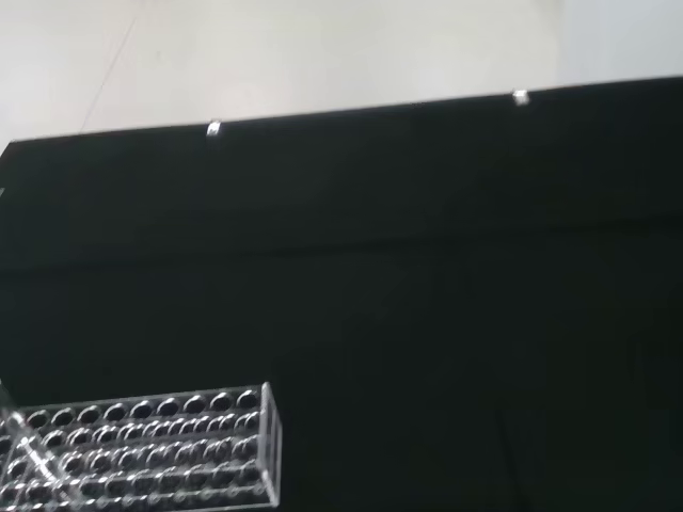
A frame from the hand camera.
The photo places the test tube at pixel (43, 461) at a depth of 57.8 centimetres.
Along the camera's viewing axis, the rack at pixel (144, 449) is 58.0 centimetres out.
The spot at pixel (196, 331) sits 73.6 centimetres from the camera.
